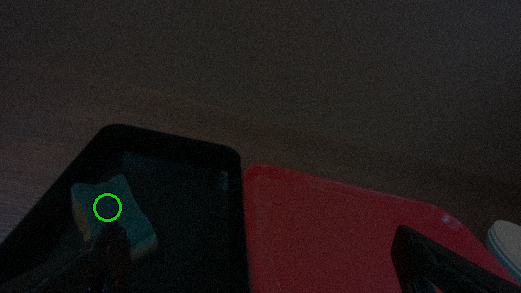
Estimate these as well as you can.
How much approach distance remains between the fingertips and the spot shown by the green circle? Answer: 13.1 centimeters
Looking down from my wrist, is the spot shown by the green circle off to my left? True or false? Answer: true
